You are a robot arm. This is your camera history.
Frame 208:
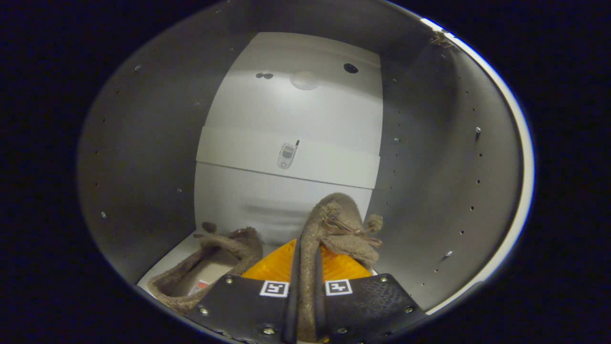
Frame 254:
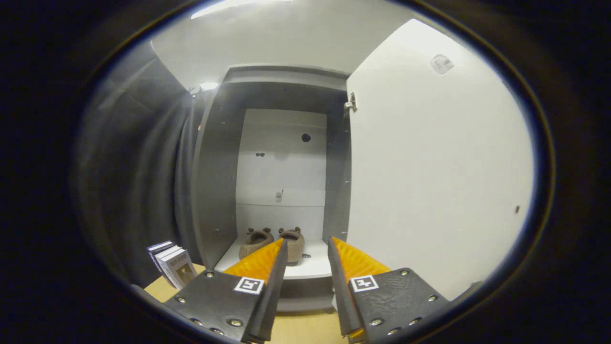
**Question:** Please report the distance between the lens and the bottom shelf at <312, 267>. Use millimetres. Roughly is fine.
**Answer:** 338mm.

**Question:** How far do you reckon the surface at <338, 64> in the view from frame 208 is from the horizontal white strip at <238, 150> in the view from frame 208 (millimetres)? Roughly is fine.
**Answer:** Just about 306mm.

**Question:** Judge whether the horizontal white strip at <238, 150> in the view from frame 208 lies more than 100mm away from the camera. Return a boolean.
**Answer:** true

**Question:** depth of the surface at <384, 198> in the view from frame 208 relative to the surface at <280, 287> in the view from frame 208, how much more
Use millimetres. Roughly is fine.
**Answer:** Roughly 191mm.

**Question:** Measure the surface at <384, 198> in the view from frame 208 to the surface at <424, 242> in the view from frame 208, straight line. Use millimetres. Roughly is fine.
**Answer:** 123mm or so.

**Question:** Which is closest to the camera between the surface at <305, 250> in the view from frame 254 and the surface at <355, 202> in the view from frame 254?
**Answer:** The nearer one is the surface at <355, 202> in the view from frame 254.

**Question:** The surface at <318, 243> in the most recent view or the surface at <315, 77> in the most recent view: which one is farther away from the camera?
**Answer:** It's the surface at <318, 243> in the most recent view.

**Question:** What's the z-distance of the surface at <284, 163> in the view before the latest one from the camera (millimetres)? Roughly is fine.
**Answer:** About 255mm from the camera.

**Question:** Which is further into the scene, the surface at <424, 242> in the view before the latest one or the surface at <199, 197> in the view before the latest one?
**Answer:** The surface at <199, 197> in the view before the latest one, by depth.

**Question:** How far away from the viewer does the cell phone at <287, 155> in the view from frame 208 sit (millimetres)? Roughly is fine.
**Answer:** Depth: 255mm.

